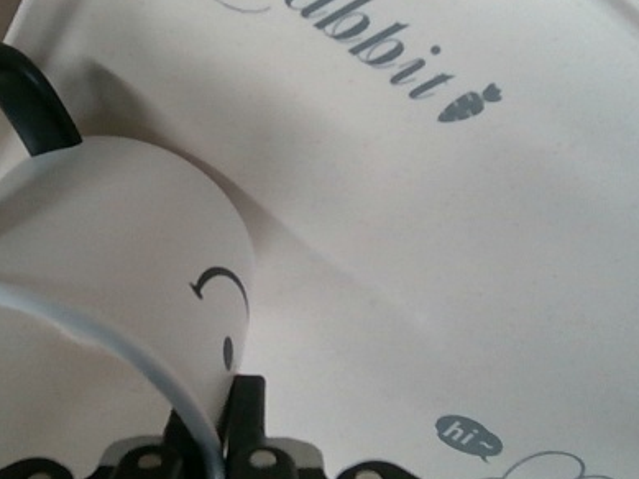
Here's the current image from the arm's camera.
The distance between the lens and the cup near (41, 335) is 19.5 cm.
The depth of the spot at pixel (441, 453) minus the depth of the spot at pixel (66, 27) comes out to 8.4 cm.
The spot at pixel (33, 274) lies at roughly 12.1 cm from the camera.
The spot at pixel (105, 360) sits 20.3 cm from the camera.
For the spot at pixel (18, 258) versus the spot at pixel (608, 314), closer to the camera is the spot at pixel (18, 258).
Looking through the camera, the spot at pixel (593, 361) is about 21.7 cm away.
Taking depth into account, the cup near (41, 335) and the spot at pixel (441, 453) are 15.0 cm apart.
